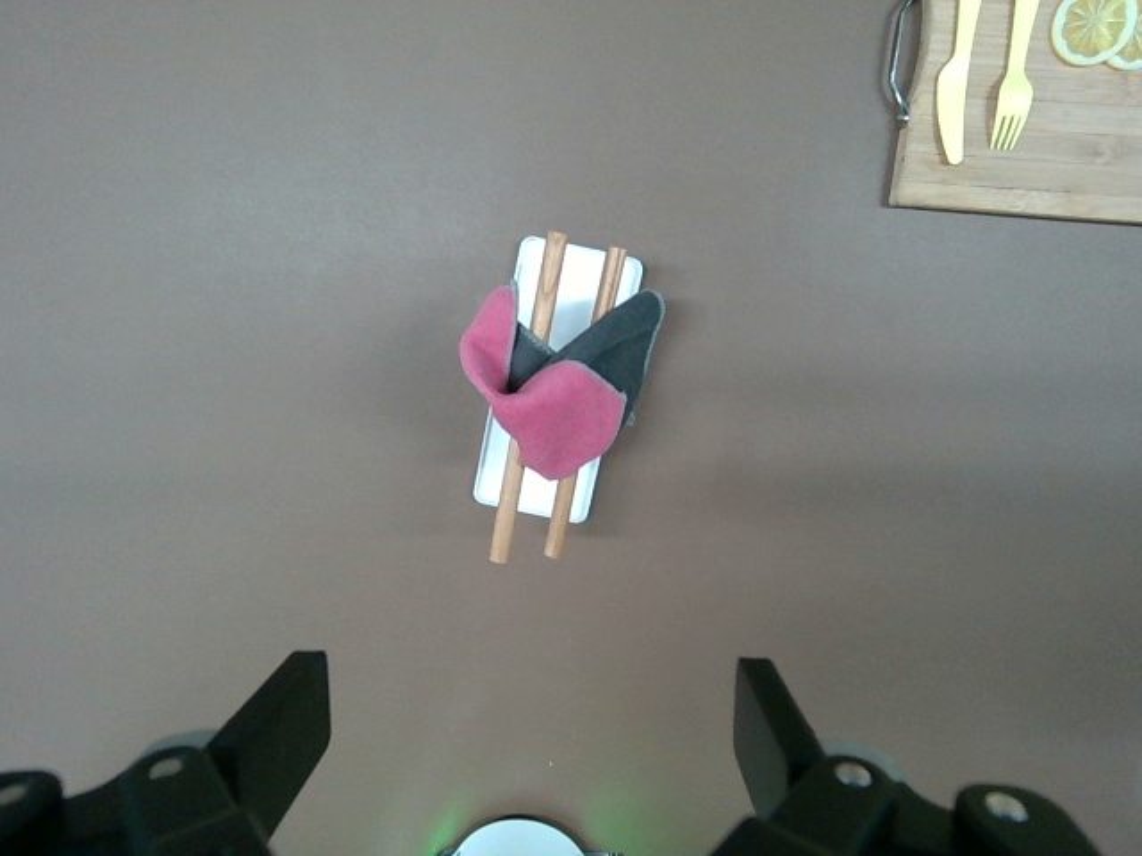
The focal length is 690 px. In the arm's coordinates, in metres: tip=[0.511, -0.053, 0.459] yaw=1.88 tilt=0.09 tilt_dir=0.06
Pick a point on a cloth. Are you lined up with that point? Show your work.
Cloth: at (564, 402)
Going straight down, the gripper lands at: (571, 444)
Offset right in the image ≈ -0.003 m
Offset up in the image ≈ 0.033 m
Image right, in the arm's axes = (cos(yaw), sin(yaw)) = (cos(1.88), sin(1.88)) = (-0.304, 0.953)
Image up, in the arm's axes = (-sin(yaw), cos(yaw)) = (-0.953, -0.304)
Move = offset right × image right + offset up × image up = -0.003 × (-0.304, 0.953) + 0.033 × (-0.953, -0.304) = (-0.031, -0.013) m
Goal = tip + move = (0.511, -0.053) + (-0.031, -0.013) = (0.480, -0.066) m
Length of the move = √((-0.031)² + (-0.013)²) = 0.034 m
Lined up (within 0.02 m)? 0.034 ≥ 0.02, so no
